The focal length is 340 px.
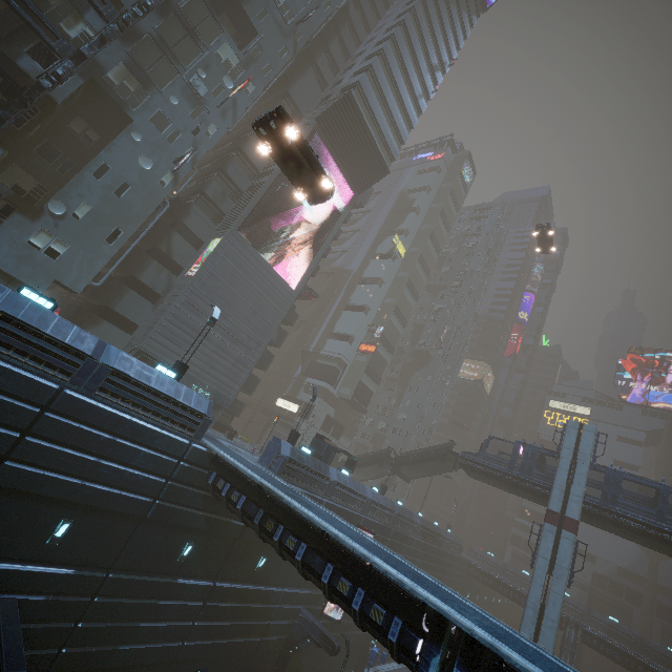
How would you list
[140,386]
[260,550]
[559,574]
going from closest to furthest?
[140,386]
[260,550]
[559,574]

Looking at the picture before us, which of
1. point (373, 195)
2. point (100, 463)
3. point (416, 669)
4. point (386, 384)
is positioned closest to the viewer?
point (416, 669)

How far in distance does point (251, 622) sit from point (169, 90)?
36.9m

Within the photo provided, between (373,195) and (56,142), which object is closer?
(56,142)

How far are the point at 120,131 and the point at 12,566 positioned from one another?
2796 centimetres

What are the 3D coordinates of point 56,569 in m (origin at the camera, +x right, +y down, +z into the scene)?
(-10.85, 9.06, 13.03)

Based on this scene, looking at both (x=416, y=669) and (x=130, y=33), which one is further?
(x=130, y=33)

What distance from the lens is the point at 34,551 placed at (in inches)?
496

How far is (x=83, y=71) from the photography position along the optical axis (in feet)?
70.6

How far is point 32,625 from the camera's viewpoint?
12656mm

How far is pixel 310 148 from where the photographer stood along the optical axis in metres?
14.7

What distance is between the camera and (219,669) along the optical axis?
19.4 metres

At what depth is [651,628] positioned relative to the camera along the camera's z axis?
6431cm

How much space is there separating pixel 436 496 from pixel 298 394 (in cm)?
4783

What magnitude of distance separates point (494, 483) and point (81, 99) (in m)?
48.4

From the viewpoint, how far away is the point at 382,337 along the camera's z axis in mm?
56469

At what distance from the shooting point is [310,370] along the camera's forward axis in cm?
5634

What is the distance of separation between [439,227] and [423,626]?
67314 millimetres

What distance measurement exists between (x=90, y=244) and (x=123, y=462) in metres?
16.3

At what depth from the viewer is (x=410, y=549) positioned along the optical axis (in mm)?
35219

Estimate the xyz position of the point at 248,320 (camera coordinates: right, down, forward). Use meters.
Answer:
(-8.01, -1.39, 30.70)

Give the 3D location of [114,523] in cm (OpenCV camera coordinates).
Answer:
(-954, 809, 1450)

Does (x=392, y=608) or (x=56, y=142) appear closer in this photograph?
(x=392, y=608)
